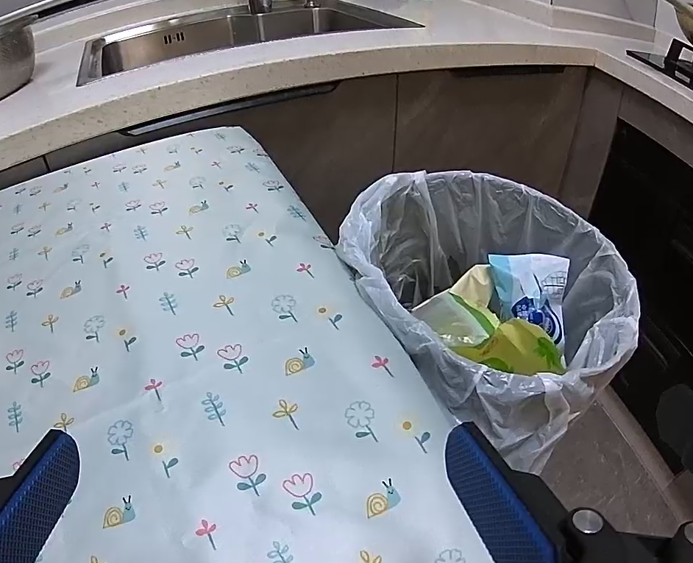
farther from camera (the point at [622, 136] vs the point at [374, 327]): The point at [622, 136].
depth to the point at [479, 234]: 18.6 inches.
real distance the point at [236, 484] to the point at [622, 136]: 38.6 inches.
